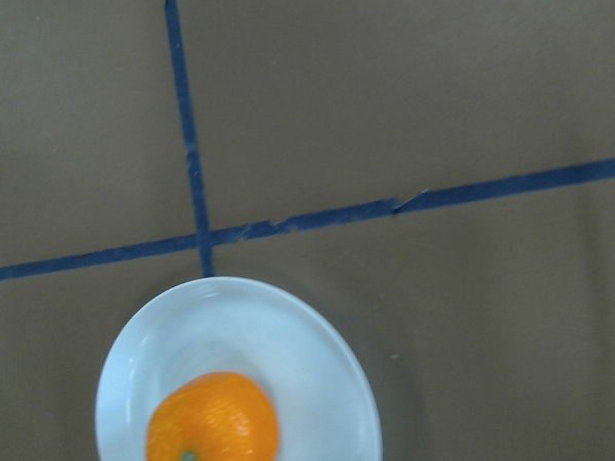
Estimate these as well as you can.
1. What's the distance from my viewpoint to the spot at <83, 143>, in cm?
33.9 cm
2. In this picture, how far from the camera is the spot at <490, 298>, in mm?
263 mm
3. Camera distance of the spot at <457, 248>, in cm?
26.8 cm
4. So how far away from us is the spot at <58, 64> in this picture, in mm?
346 mm
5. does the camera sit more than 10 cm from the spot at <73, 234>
Yep
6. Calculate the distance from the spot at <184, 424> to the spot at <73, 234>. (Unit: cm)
16.9 cm
